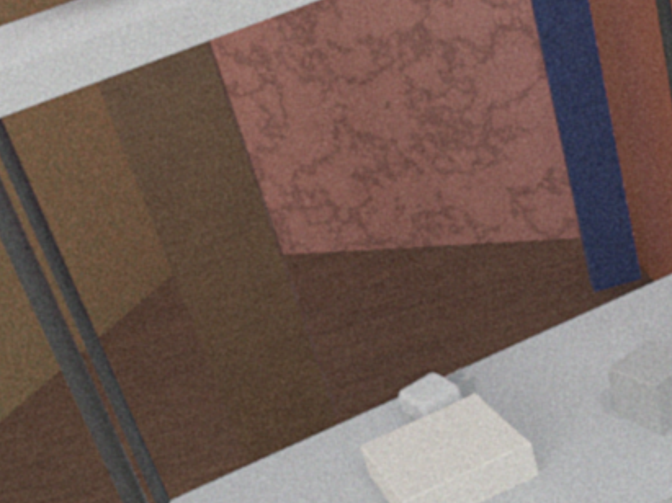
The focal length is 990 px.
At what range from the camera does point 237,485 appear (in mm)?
591

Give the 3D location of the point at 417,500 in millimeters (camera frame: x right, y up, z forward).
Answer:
(41, -126, 500)

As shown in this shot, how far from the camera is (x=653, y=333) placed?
2.012ft

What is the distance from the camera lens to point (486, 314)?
2.75m

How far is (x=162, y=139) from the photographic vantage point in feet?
5.35

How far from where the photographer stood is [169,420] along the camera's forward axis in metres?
2.71

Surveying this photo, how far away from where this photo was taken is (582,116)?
2493 millimetres

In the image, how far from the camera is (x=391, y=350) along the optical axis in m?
2.71

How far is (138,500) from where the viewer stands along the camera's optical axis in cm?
38.3

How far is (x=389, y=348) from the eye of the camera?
2726 mm
